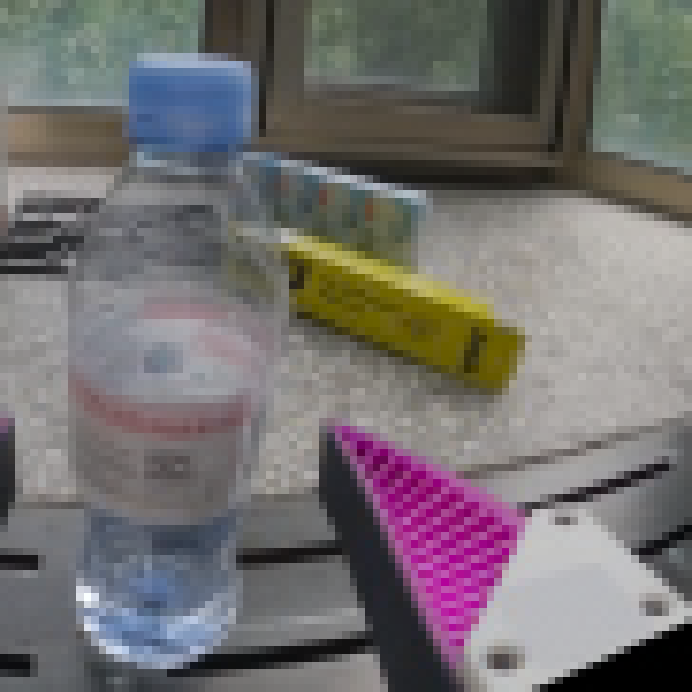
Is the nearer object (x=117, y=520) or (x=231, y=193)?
(x=231, y=193)

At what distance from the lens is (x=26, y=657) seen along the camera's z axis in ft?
0.719

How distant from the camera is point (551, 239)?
2.734 feet

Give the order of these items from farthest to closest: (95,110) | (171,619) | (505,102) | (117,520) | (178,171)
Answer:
1. (505,102)
2. (95,110)
3. (171,619)
4. (117,520)
5. (178,171)

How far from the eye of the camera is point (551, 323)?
0.585 m

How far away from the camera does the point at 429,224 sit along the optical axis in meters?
0.825

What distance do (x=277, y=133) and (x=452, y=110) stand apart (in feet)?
0.965

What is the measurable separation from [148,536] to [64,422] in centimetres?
19.4

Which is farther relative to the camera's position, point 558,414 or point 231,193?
point 558,414

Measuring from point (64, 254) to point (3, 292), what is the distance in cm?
9.4

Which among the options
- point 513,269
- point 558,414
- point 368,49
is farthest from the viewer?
point 368,49

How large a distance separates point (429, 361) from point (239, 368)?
0.329 m

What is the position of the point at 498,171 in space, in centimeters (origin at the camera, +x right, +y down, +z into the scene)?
(27.1, -28.4, 110.4)

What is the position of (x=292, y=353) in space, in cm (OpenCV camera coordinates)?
(-3.7, 0.5, 47.6)

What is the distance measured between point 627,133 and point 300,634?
1119 mm

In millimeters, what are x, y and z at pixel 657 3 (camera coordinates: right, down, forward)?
(603, -544, 984)

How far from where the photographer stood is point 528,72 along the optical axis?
41.54 inches

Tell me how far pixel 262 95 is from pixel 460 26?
38.5cm

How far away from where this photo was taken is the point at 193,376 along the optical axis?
0.164 meters

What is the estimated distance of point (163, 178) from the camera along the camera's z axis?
15.6cm

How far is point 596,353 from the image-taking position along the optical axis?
0.537m

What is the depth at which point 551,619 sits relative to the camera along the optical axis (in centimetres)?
8.9

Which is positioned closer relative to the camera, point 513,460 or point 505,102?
point 513,460
